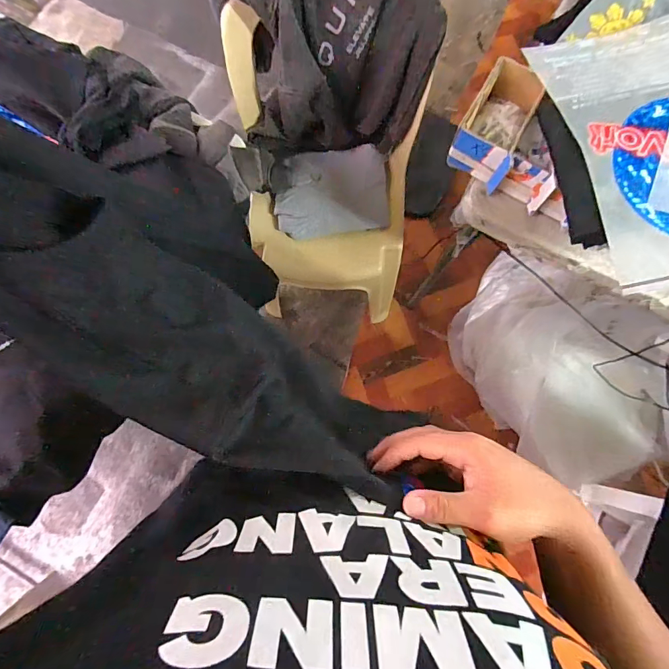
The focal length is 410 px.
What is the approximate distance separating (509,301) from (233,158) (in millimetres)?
831

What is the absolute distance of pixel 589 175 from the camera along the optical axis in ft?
1.832

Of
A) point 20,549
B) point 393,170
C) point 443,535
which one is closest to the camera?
point 443,535

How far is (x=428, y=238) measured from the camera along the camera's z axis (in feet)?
4.458

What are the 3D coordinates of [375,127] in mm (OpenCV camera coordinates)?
(95, -474, 940)

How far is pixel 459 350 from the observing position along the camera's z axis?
49.76 inches

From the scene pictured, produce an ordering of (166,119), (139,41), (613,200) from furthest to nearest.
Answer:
(139,41)
(166,119)
(613,200)

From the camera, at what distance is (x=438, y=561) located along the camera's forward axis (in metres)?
0.246

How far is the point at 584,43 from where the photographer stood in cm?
67.3

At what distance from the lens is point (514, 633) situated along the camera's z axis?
199 millimetres

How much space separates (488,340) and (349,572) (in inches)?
40.29

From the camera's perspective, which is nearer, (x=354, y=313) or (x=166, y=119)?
(x=166, y=119)

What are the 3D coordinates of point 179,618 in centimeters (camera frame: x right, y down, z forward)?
(-7.3, 13.4, 19.4)

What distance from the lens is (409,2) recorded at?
776mm

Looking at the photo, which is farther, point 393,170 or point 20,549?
point 20,549

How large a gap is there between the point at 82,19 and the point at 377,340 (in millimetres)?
1746

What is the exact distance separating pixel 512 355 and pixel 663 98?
2.046 feet

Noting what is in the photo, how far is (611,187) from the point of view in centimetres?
54.5

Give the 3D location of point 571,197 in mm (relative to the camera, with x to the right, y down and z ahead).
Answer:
(333, -192, 575)

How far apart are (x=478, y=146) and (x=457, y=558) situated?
59.8 cm

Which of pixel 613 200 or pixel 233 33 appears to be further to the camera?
pixel 233 33

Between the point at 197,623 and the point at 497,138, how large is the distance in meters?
0.726

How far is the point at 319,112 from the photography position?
898 millimetres
